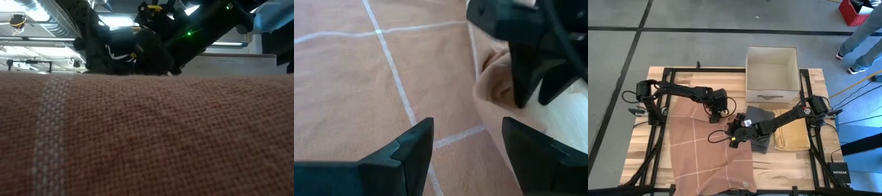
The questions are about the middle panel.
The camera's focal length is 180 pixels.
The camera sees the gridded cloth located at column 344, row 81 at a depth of 18.4 cm.
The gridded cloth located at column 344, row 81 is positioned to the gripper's left.
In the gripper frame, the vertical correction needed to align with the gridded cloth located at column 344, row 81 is 0.7 cm up.
